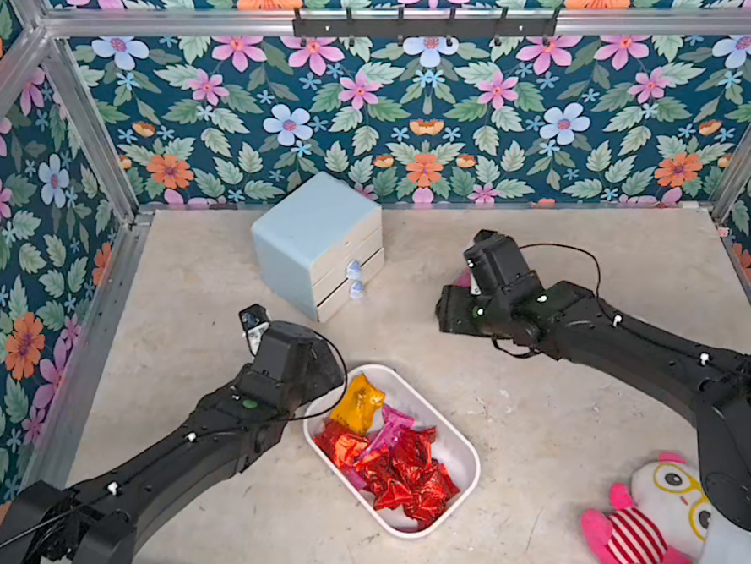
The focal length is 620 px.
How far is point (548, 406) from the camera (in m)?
0.965
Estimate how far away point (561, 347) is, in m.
0.646
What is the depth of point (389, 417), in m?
0.890
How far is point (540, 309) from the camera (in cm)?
67.4
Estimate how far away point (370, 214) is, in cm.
101.0
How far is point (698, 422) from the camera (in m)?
0.502
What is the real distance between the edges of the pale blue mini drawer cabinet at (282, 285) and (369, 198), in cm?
20.2
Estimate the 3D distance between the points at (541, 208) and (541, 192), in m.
0.033
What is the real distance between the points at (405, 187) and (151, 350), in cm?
55.8
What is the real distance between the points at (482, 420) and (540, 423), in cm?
8.7
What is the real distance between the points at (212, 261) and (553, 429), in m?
0.669
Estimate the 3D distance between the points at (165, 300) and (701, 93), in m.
0.999
